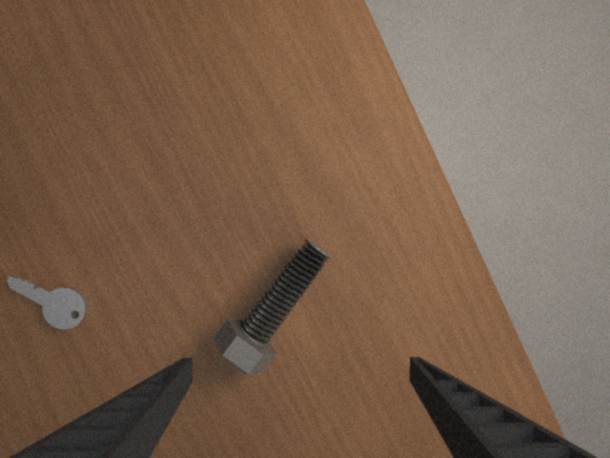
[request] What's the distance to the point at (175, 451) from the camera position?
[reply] 0.212 m.
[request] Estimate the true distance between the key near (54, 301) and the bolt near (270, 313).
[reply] 0.105 m.
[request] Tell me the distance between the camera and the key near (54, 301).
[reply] 0.202 m.
